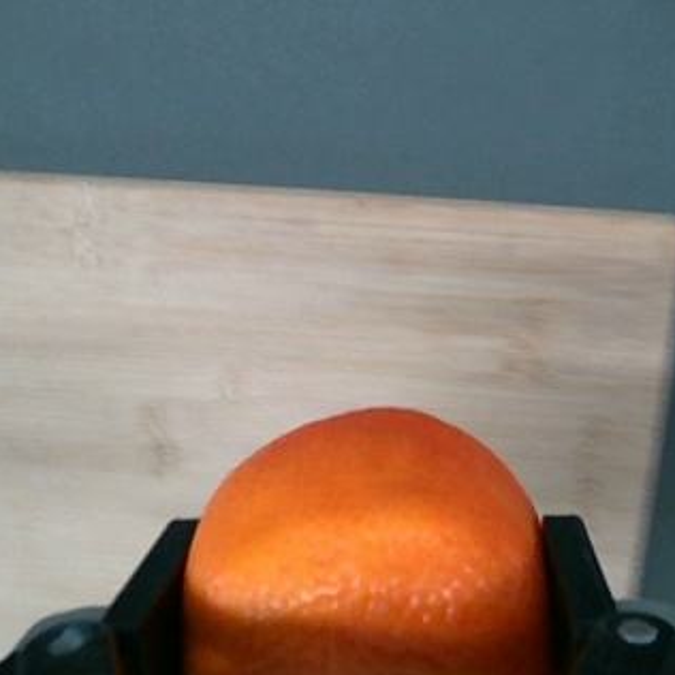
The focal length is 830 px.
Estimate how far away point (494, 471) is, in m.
0.15
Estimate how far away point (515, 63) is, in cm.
32.1
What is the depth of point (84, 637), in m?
0.11
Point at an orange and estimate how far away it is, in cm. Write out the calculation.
Location: (368, 620)
Edge pixels: (184, 593), (545, 593)
Size in the image = 545 − 184 = 361 px
Actual size ≈ 5.7 cm
Depth = focal length × actual size / size in the image = 830 × 5.7 / 361 = 13.1 cm
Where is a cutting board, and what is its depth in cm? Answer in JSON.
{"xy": [103, 340], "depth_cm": 34.5}
